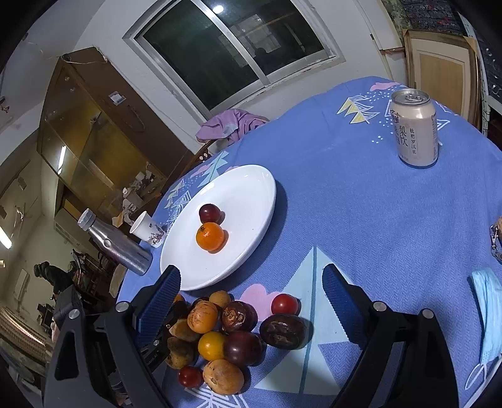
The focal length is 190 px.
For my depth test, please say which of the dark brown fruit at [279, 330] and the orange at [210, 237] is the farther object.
The orange.
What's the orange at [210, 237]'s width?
0.042 metres.
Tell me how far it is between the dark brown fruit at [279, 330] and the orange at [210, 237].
0.177 metres.
